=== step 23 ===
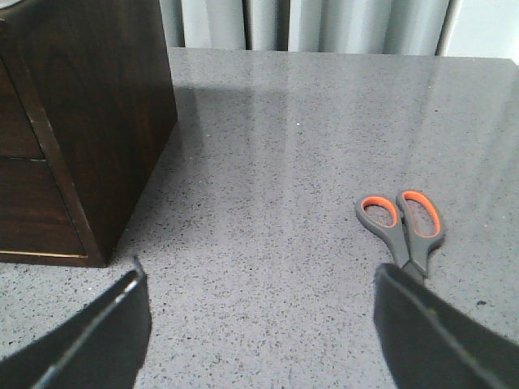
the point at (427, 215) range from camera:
39 cm
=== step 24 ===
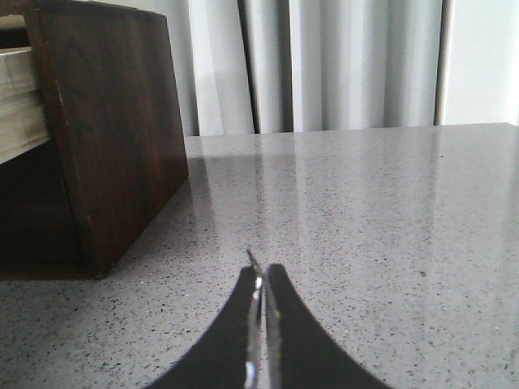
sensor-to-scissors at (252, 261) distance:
33 cm
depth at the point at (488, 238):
33 cm
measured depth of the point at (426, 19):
66 cm
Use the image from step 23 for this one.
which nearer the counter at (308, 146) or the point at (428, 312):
the point at (428, 312)
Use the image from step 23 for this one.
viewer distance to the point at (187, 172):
44 cm
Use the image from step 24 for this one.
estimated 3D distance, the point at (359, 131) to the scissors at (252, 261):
47 cm
